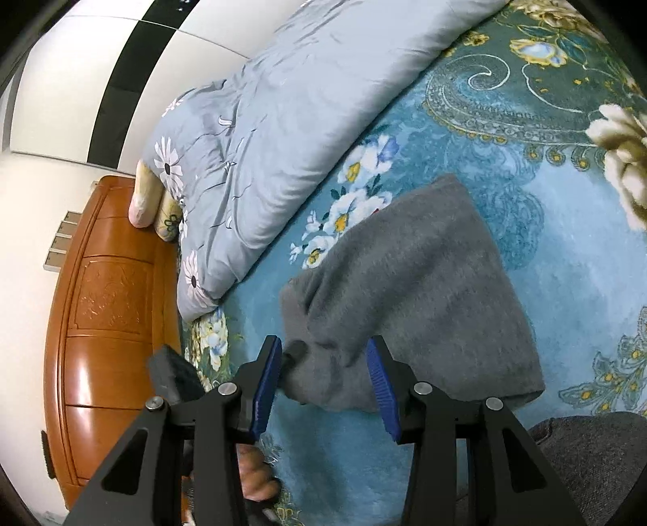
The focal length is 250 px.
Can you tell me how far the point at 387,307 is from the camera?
0.196 metres

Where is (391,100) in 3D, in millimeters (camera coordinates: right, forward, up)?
(94, 266, 239)

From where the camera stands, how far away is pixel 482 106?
17.7 centimetres

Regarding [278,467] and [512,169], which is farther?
[278,467]

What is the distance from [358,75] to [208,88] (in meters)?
0.918

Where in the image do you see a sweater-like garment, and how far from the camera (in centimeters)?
(421, 291), 17.7 centimeters

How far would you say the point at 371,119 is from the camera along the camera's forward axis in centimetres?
28.4

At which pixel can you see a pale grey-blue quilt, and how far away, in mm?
(283, 113), 402 mm

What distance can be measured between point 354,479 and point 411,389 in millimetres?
259

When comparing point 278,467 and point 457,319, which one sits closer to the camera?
point 457,319

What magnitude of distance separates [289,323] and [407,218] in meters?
0.166

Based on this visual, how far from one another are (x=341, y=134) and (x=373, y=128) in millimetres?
45

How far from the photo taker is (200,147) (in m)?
0.621

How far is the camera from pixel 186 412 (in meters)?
0.066

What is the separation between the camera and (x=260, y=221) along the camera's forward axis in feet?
1.282

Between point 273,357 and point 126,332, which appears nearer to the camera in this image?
point 273,357

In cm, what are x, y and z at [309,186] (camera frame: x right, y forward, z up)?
(-1.9, 34.6, 13.2)

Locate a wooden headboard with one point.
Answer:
(105, 308)

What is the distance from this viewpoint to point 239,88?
28.53 inches

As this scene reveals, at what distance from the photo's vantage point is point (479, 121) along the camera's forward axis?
0.596 feet

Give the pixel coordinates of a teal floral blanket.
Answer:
[566,227]
